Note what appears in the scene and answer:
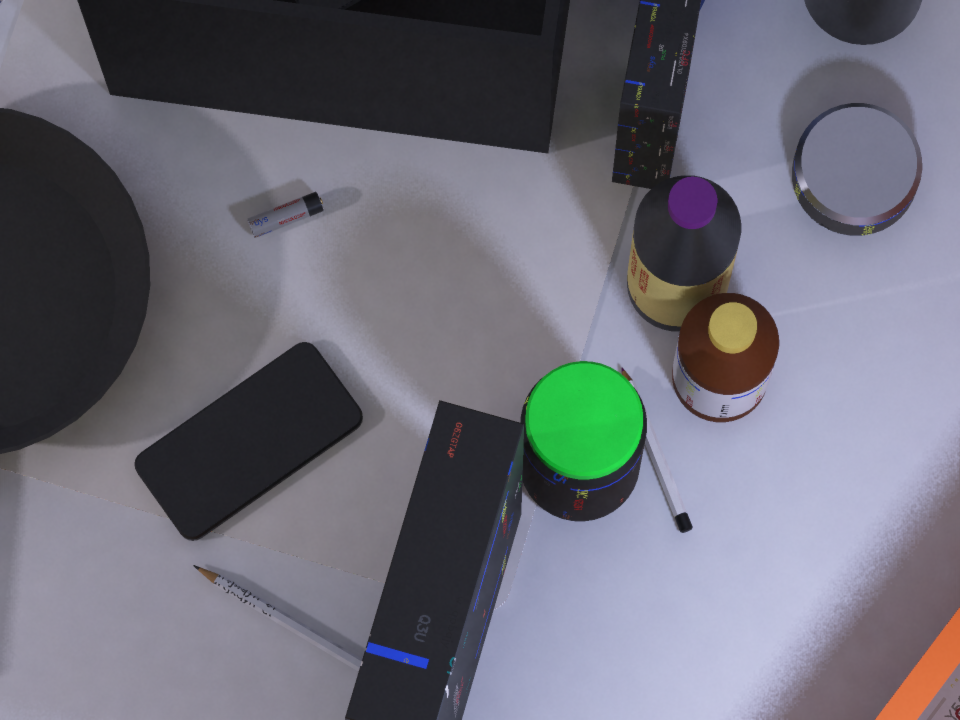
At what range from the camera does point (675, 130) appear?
7.472 feet

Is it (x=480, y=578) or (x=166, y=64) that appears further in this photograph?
(x=166, y=64)

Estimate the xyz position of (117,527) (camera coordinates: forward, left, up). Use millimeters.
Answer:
(2365, 239, -111)

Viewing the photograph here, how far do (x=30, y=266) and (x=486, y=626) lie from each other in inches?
15.53

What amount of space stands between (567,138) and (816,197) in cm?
17.5

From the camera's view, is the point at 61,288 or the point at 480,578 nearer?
the point at 480,578

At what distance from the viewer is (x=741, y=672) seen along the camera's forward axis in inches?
92.16

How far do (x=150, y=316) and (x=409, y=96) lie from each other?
23.2 centimetres

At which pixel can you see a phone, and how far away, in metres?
(248, 441), 2.368 metres

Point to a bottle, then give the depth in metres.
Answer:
(681, 248), 2.238 metres

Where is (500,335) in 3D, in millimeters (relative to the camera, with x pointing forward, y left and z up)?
(2392, -14, 16)

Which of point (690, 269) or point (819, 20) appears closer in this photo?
point (690, 269)

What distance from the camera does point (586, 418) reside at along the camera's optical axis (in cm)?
223.4

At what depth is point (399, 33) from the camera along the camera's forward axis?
2.217 meters

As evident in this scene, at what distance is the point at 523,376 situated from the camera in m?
2.386

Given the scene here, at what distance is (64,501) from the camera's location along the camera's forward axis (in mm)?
2370

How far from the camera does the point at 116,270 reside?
7.863 feet

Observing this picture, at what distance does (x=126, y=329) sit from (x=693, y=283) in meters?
0.381

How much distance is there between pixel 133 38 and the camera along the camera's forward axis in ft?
7.555
